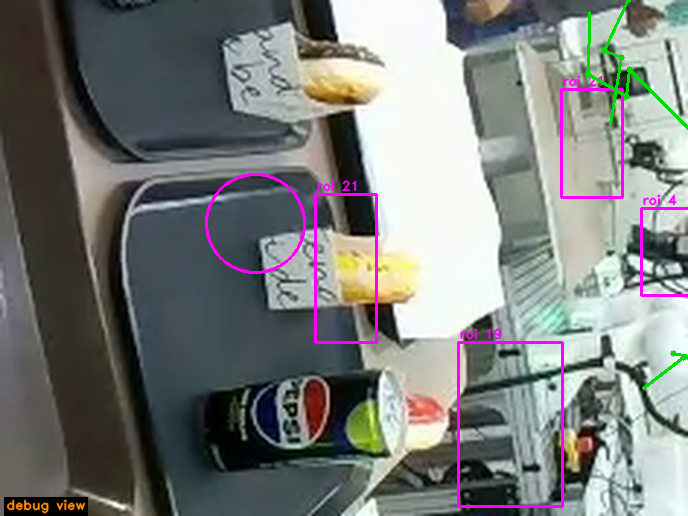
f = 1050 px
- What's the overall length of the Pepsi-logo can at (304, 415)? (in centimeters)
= 12.0
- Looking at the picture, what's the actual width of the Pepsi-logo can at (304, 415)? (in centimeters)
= 4.6
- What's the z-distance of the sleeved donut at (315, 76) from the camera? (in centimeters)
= 73.0
